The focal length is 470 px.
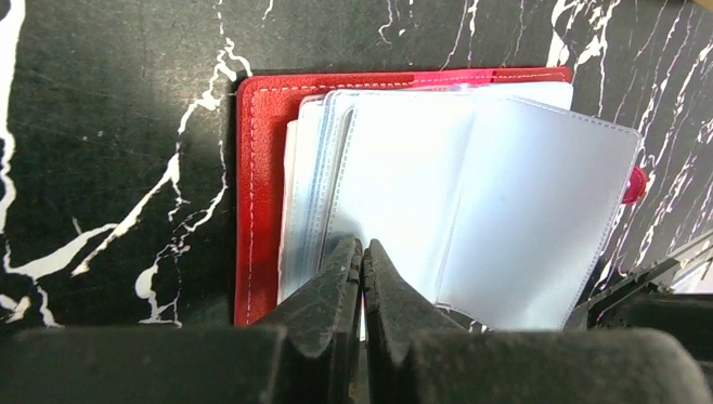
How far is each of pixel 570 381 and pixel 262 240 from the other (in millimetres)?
115

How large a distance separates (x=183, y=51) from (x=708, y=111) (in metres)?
0.425

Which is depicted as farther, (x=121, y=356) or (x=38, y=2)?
(x=38, y=2)

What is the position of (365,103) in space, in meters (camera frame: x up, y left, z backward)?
(0.029, -0.003, -0.137)

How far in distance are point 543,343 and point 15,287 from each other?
0.379ft

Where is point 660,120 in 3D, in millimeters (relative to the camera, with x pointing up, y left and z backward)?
(56, -209, -312)

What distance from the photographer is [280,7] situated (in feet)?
0.379

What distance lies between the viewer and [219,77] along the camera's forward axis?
11.4 cm

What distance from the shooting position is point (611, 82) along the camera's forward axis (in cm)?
24.4

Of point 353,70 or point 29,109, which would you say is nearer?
point 29,109

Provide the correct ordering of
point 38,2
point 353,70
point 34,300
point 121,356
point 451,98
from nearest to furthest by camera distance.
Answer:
point 121,356
point 38,2
point 34,300
point 353,70
point 451,98

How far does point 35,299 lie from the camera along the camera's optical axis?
4.31 inches

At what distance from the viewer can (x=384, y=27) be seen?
0.137m

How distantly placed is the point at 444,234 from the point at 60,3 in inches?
5.58

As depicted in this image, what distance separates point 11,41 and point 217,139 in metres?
0.046

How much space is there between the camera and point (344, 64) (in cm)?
13.5

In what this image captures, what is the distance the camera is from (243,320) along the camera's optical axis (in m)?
0.147

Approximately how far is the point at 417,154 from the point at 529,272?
0.203 feet

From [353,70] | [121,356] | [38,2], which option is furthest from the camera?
[353,70]

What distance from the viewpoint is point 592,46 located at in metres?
0.215

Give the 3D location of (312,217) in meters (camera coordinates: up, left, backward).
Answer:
(-0.005, 0.013, -0.143)

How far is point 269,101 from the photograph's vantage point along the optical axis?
0.122m

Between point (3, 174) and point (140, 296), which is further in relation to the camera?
point (140, 296)
